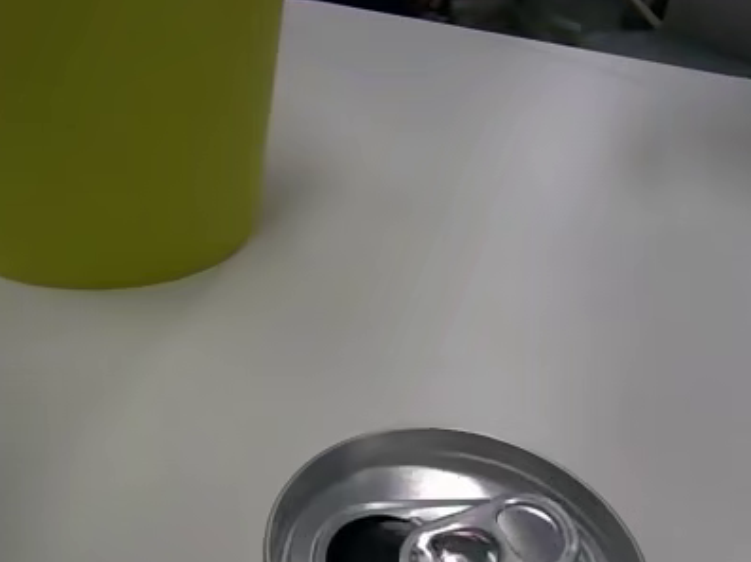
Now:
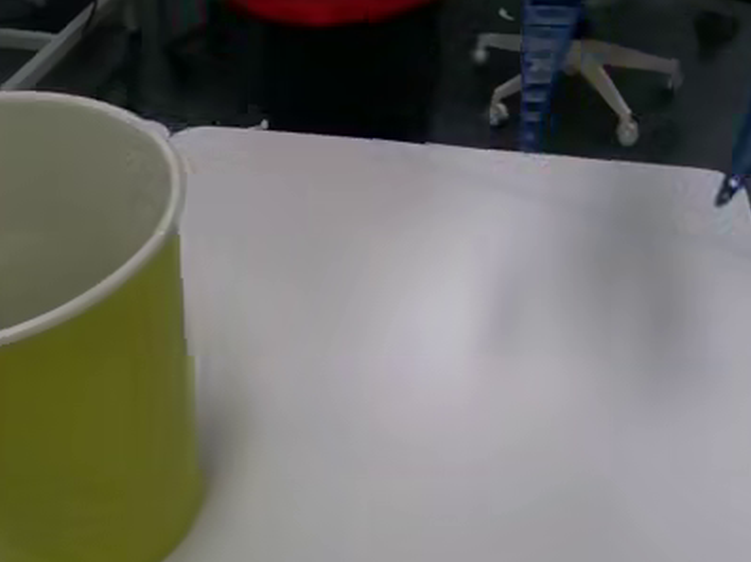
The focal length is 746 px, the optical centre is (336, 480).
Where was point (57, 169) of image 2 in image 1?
out of view
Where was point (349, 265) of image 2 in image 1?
[460, 99]
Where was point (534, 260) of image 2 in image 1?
[679, 127]
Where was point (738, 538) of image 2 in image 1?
out of view
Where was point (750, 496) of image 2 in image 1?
out of view
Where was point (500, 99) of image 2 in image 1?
hidden
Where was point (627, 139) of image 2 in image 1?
hidden
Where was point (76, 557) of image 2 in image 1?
[77, 186]
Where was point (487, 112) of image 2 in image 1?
hidden
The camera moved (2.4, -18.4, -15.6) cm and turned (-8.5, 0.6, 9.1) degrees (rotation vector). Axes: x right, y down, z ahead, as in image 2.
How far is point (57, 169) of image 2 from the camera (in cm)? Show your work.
In image 1: out of view, so can't triangulate
Depth by eye ~ 41.7 cm
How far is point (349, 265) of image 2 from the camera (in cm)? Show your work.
In image 1: (460, 99)
Lens distortion: small
Corrected for the turn = (460, 99) rotated by (8.5, -0.6, -9.1) degrees = (387, -68)
Disparity in y = -68 - 265 = -333 px
Pixels from centre = -68 - 480 = -548 px
Depth = (focal length * move down - pixels from centre * move ahead) / disparity = (746 * (-18.4) - (-548) * (-15.6)) / (-333) = (-13726.4 - 8548.8) / (-333) = -22275.2 / (-333) = 66.9 cm
